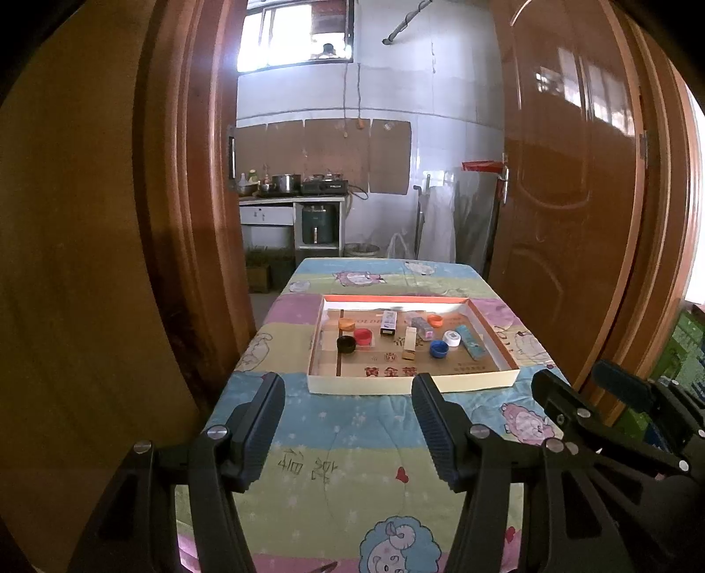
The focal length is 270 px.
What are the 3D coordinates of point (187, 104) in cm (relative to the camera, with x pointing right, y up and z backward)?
(-18.7, 23.4, -20.1)

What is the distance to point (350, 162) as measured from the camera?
2024 millimetres

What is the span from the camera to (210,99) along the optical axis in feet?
0.765

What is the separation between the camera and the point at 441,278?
704 millimetres

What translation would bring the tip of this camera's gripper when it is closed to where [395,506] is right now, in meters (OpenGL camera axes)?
(0.043, -0.155, -0.075)

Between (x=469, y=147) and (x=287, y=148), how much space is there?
1584 mm

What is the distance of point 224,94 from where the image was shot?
0.250 m

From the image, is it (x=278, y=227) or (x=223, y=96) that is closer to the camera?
(x=223, y=96)

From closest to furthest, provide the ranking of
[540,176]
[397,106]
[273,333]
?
1. [273,333]
2. [540,176]
3. [397,106]

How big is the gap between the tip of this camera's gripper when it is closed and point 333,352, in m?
0.285

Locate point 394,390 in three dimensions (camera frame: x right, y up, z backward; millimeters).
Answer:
(57, -106, -335)

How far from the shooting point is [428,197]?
154.8 centimetres

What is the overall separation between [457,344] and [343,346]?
190 mm

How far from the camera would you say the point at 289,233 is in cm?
205.8

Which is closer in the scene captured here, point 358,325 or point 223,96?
point 223,96

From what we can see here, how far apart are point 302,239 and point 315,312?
1.531 meters

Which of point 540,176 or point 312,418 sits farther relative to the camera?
point 540,176

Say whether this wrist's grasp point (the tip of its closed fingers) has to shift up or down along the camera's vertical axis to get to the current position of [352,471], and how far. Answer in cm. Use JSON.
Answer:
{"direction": "down", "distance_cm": 13.3}

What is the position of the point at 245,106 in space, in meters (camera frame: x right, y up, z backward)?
(-0.935, 1.796, -1.787)

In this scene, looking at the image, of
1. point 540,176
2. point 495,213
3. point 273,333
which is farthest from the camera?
point 495,213

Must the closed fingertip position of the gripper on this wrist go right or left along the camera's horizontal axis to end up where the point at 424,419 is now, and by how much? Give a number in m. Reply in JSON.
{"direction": "right", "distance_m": 0.030}

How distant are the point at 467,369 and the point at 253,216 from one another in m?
1.799

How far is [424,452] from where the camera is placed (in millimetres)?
261

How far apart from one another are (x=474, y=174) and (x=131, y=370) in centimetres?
201.2

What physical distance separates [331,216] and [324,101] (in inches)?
42.59

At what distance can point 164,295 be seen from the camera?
287 millimetres

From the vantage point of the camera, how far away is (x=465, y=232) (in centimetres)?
172.8
